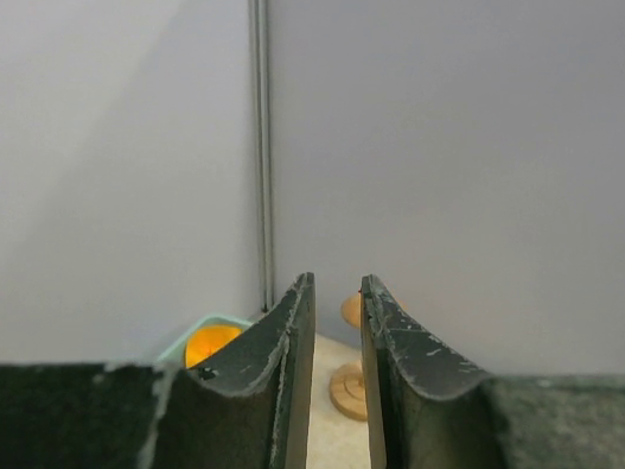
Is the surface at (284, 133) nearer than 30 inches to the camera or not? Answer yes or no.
no
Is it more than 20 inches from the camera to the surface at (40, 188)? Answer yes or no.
yes
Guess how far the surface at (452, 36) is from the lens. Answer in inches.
30.9 inches
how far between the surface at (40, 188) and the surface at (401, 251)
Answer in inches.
26.3 inches
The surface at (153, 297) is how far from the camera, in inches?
35.9 inches
